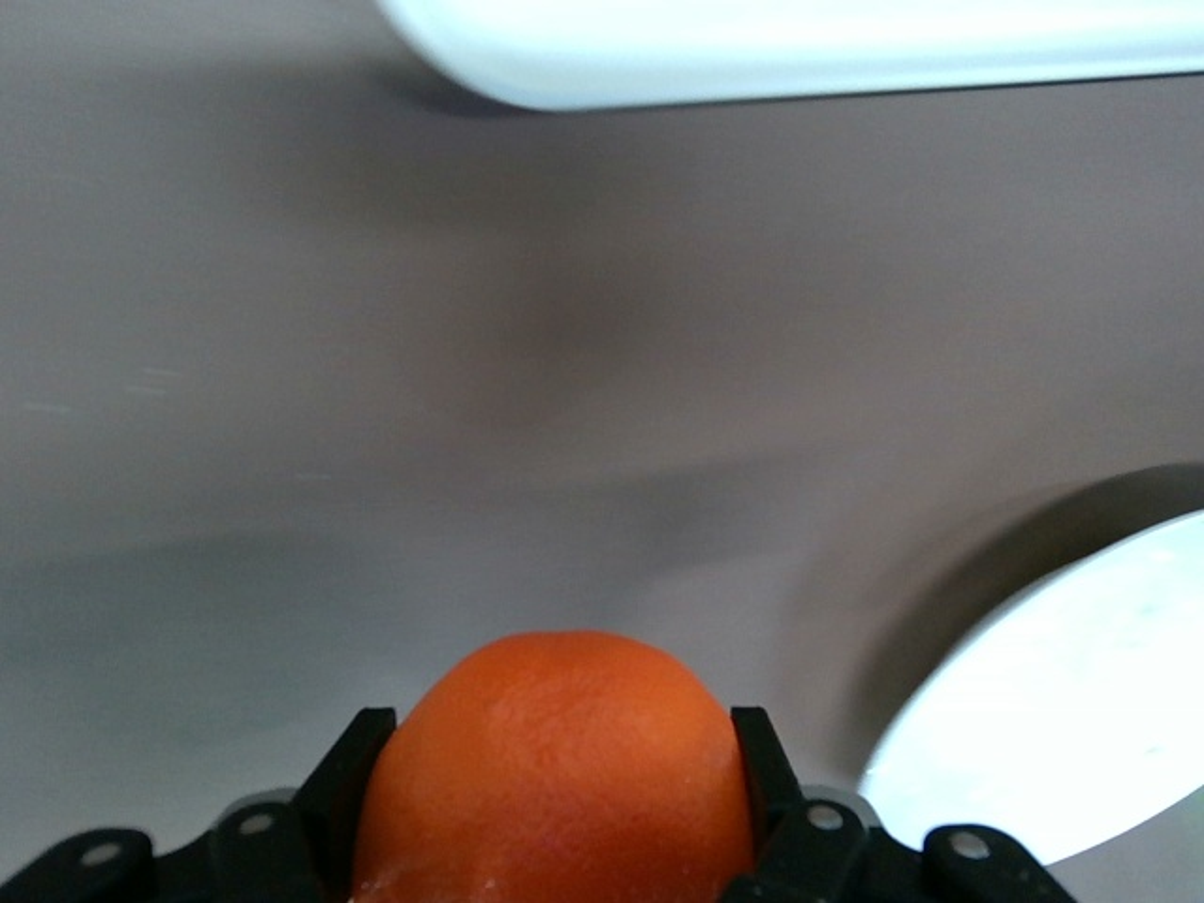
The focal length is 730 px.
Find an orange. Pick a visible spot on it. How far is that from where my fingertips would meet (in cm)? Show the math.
Where the fingertips would meet: pixel (562, 735), depth ~ 16.4 cm
Orange: pixel (567, 770), depth ~ 11.5 cm
Ahead = object depth - fingertip depth = 11.5 - 16.4 = -4.9 cm
Right of the fingertips ~ 0.4 cm
Down from the fingertips ~ -1.3 cm
Total distance = sqrt(ahead**2 + right**2 + down**2) = sqrt((-4.9)**2 + 0.4**2 + (-1.3)**2) = 5.1 cm
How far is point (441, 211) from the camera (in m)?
0.163
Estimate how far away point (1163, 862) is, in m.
0.441
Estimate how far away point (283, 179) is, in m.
0.152
